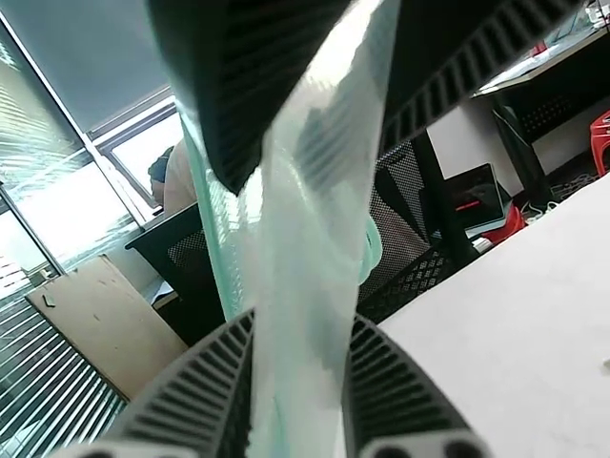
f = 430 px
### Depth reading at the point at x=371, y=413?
around 9.3 centimetres

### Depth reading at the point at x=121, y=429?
around 8.2 centimetres

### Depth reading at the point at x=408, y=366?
around 10.4 centimetres

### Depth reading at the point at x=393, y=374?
around 10.2 centimetres

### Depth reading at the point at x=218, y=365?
around 10.2 centimetres

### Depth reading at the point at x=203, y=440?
around 8.4 centimetres

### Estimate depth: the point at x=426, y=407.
around 9.2 centimetres

